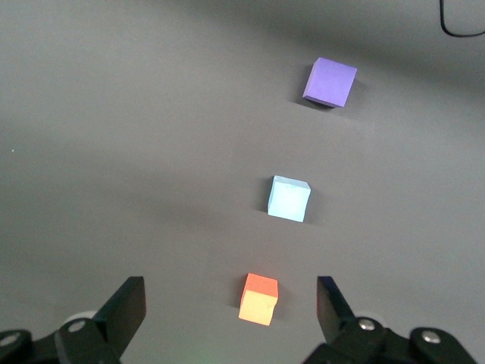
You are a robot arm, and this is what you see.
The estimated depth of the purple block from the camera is 0.461 meters.
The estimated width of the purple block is 0.065 meters.
